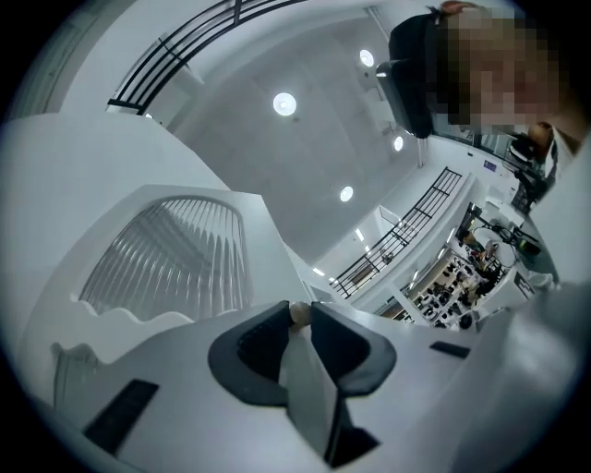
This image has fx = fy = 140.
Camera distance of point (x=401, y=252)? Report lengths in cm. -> 353.8 cm.
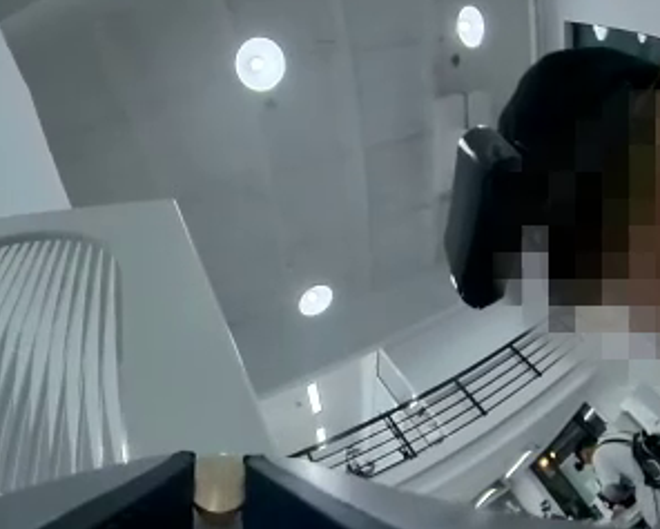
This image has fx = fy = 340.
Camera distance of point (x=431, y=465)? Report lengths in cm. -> 408.9 cm.
